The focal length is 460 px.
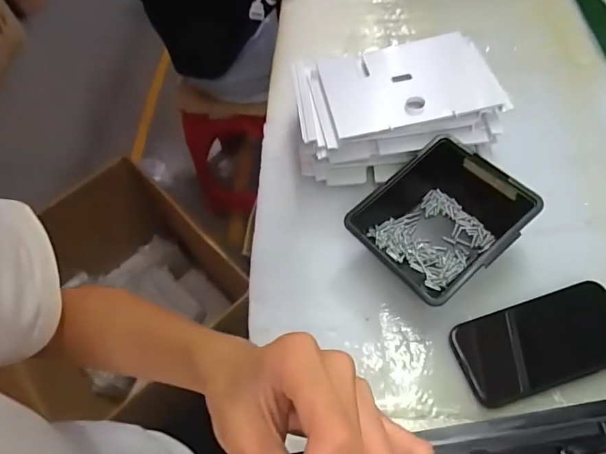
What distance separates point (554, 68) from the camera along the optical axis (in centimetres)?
58.0

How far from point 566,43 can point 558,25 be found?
3.4cm

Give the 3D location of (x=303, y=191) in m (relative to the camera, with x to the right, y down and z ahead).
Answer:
(0.001, -0.039, 0.504)

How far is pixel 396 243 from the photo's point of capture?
0.450m

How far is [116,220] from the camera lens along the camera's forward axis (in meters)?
1.304

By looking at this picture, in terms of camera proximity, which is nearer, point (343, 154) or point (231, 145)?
point (343, 154)

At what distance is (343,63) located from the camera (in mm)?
510

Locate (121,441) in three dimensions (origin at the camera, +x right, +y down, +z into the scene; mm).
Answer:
(-202, 239, 517)

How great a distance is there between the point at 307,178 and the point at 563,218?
269mm

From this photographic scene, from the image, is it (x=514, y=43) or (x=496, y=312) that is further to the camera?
(x=514, y=43)

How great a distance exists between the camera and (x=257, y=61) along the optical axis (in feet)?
3.305

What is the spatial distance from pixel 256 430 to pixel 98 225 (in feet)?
4.078

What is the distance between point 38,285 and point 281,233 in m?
0.226

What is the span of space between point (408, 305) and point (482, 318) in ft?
0.215

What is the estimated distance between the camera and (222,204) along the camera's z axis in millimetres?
1567

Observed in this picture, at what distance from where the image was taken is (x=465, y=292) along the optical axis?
415 millimetres

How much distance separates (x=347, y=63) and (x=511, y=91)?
0.699ft

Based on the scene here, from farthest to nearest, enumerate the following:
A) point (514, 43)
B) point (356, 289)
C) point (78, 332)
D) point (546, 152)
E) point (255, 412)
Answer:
point (514, 43) > point (546, 152) > point (356, 289) > point (78, 332) > point (255, 412)

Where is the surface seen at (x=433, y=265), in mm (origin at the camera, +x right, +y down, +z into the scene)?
(127, 37, 437)

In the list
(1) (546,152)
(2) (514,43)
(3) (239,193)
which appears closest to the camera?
(1) (546,152)

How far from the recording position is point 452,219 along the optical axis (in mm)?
466

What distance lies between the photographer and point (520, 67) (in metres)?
0.588
